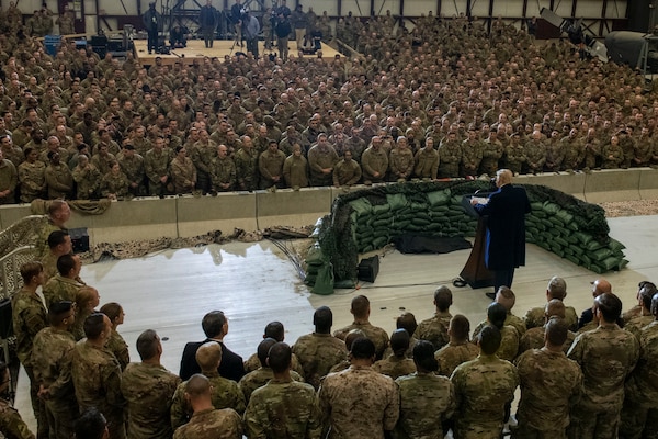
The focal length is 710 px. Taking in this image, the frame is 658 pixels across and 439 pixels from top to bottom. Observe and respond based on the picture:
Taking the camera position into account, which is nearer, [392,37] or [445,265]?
[445,265]

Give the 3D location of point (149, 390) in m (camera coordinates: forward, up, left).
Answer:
(4.85, -1.17, 1.23)

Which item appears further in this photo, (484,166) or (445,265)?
(484,166)

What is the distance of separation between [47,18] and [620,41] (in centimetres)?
2203

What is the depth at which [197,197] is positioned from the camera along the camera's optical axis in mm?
11531

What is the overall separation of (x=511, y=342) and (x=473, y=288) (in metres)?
3.75

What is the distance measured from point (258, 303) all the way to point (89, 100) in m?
7.78

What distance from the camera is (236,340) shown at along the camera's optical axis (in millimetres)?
7977

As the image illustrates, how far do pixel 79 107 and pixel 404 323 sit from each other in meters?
10.4

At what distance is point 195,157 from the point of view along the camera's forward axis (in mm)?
12078

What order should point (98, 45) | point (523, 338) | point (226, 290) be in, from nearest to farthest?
point (523, 338), point (226, 290), point (98, 45)

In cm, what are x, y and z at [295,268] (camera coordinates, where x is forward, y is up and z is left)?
(1005, -70, 48)

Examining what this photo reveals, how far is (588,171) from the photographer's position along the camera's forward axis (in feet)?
45.0

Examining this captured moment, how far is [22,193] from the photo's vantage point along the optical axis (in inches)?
436

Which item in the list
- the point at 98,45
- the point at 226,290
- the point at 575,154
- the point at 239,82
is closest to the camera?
the point at 226,290

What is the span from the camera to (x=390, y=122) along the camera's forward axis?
47.4 feet

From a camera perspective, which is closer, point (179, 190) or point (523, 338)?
point (523, 338)

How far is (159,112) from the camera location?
16.0 metres

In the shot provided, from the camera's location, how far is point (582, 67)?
23828 mm

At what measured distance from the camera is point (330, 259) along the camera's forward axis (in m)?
9.37

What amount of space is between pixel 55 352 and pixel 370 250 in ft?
19.8

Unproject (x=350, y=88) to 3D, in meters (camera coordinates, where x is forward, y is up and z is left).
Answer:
(18.11, 3.37, -0.55)

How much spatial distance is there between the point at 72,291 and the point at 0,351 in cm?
169
